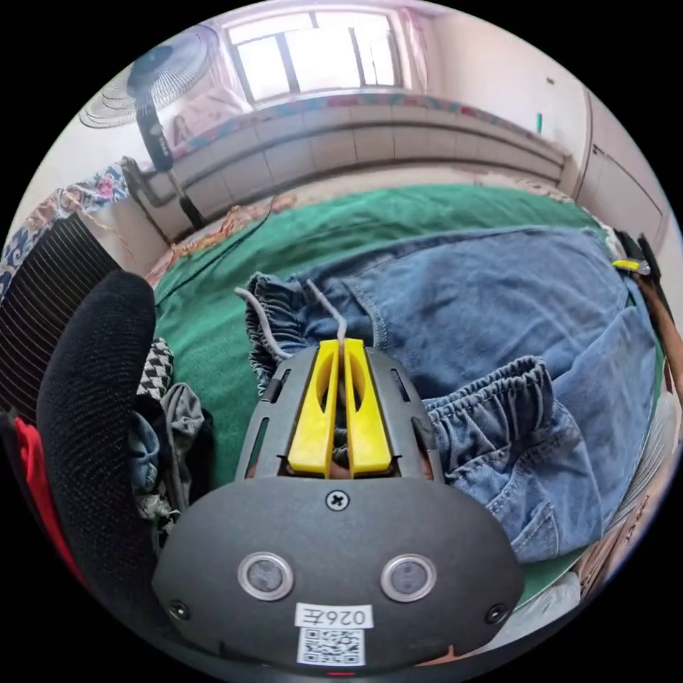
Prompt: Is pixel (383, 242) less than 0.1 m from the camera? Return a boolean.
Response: false

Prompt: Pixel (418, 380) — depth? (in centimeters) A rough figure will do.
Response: 17 cm

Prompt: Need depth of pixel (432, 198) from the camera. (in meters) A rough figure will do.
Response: 0.33 m

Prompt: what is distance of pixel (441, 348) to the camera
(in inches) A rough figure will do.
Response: 7 in

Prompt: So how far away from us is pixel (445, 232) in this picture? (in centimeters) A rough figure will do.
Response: 28 cm

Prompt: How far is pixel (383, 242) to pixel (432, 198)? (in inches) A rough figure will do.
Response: 8 in

